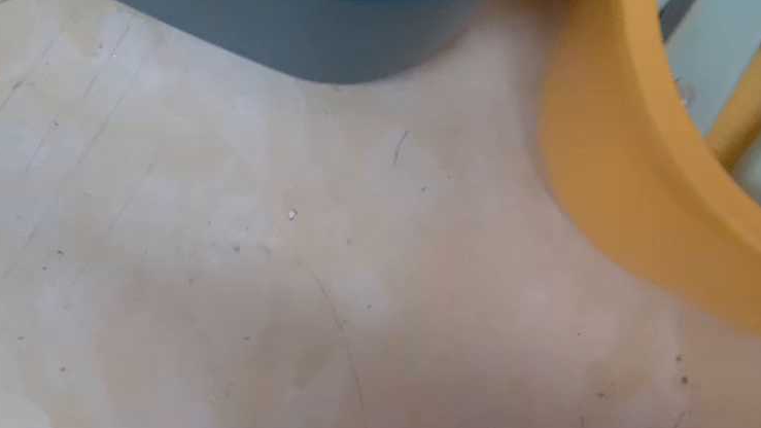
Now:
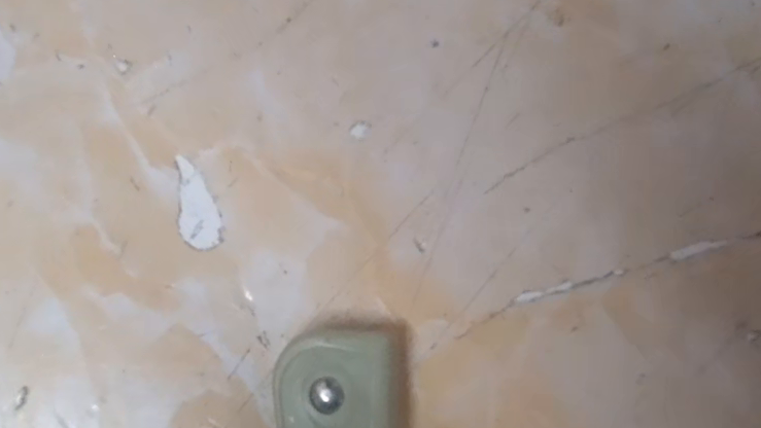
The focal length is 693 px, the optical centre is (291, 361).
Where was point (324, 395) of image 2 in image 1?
out of view
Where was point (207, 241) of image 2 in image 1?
out of view
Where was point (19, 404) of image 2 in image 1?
out of view
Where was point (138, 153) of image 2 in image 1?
out of view
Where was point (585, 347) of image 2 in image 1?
out of view
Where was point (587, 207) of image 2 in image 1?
out of view
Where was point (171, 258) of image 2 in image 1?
out of view
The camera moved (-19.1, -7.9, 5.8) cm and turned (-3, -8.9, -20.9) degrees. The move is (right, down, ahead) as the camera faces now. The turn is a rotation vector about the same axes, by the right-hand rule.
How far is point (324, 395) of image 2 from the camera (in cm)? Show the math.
In image 1: out of view, so can't triangulate
Estimated depth ≈ 11.9 cm
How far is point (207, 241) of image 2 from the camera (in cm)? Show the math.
In image 1: out of view, so can't triangulate
Estimated depth ≈ 12.9 cm
